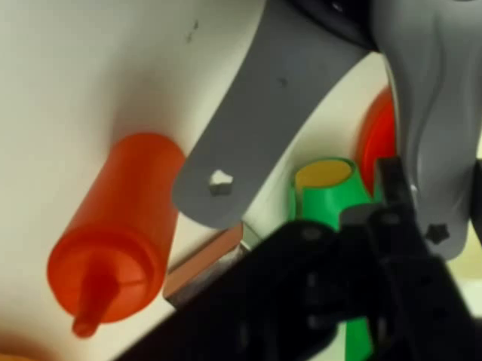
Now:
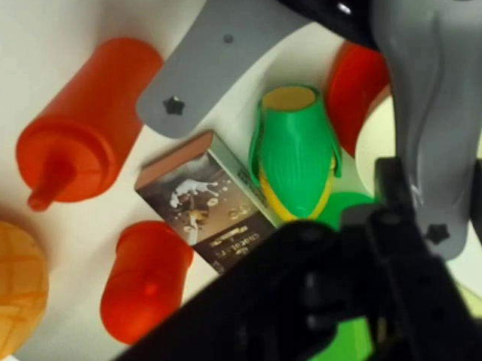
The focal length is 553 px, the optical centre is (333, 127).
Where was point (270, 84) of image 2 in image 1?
[299, 162]
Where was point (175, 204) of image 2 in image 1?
hidden
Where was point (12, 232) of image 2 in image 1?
out of view
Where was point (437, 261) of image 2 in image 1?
on the gripper
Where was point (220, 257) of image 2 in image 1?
hidden
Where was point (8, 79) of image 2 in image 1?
[18, 195]
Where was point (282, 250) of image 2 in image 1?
on the gripper
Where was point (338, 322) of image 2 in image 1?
on the gripper
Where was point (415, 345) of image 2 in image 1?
on the gripper
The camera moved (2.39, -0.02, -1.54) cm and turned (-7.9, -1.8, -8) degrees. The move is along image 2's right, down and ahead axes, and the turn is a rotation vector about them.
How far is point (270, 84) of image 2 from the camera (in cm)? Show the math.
In image 1: (299, 162)
Lens distortion: small
Corrected for the turn = (299, 162) rotated by (7.9, 1.8, 8) degrees = (317, 82)
Shift in x = 317 - 270 = 47 px
Pixels from centre = 317 - 333 = -16 px
Depth = (focal length * move right - pixels from centre * move ahead) / shift = (553 * 2.39 - (-16) * (-1.54)) / 47 = (1321.67 - 24.64) / 47 = 1297.03 / 47 = 27.6 cm
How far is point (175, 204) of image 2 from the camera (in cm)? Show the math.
In image 1: hidden, so can't triangulate
Depth by eye ~ 29.4 cm
